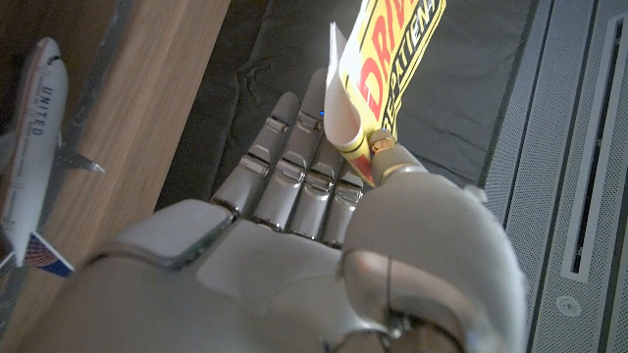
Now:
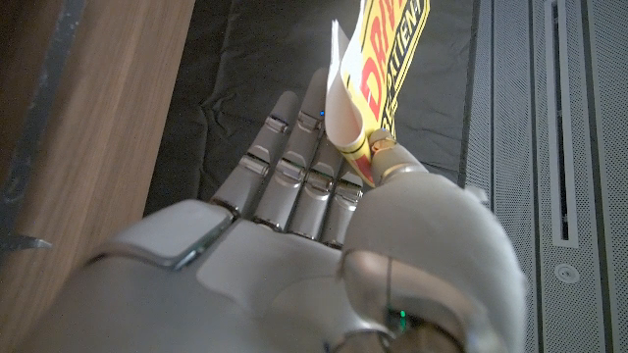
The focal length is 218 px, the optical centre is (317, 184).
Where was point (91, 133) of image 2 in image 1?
[142, 78]
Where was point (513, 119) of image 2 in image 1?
[547, 140]
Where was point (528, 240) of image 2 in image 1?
[535, 267]
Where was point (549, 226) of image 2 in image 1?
[560, 257]
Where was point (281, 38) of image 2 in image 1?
[322, 15]
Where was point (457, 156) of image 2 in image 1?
[479, 166]
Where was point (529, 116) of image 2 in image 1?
[564, 139]
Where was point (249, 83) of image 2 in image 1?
[285, 56]
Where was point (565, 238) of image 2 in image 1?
[575, 272]
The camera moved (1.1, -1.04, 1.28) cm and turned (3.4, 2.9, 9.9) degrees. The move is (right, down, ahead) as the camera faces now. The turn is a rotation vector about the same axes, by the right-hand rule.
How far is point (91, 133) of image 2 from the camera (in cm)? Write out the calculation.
In image 1: (142, 78)
Lens distortion: small, but non-square pixels can throw off triangulation
Depth by eye ≈ 22.9 cm
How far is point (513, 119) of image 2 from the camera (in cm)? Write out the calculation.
In image 1: (547, 140)
Lens distortion: small
With the camera's turn undone = (547, 140) rotated by (-3.4, -2.9, -9.9) degrees = (513, 120)
Parallax in y = 120 − 119 = 1 px, too small to triangulate
Depth by eye ≈ 112.6 cm
